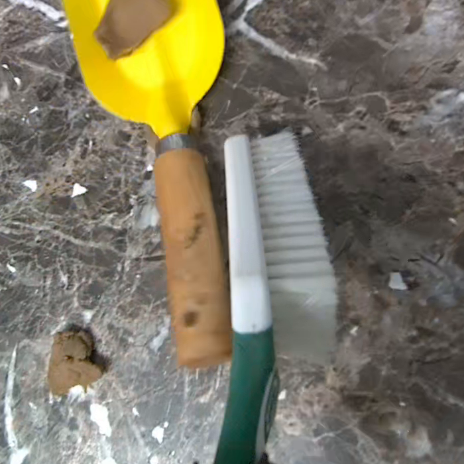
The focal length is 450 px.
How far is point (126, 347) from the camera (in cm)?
20.0
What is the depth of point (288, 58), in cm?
19.5
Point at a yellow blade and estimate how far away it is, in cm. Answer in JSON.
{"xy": [152, 85], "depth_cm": 20.2}
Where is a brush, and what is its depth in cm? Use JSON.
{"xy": [280, 262], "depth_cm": 12.3}
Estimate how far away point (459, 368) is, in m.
0.163
